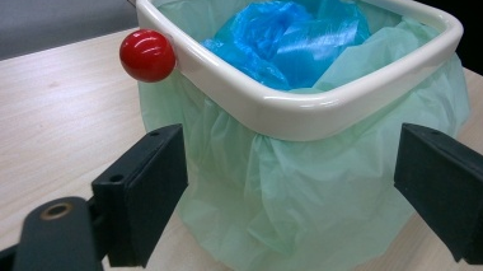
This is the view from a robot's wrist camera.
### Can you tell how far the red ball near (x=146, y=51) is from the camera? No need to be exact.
14 centimeters

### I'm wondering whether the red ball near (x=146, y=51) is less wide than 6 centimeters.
yep

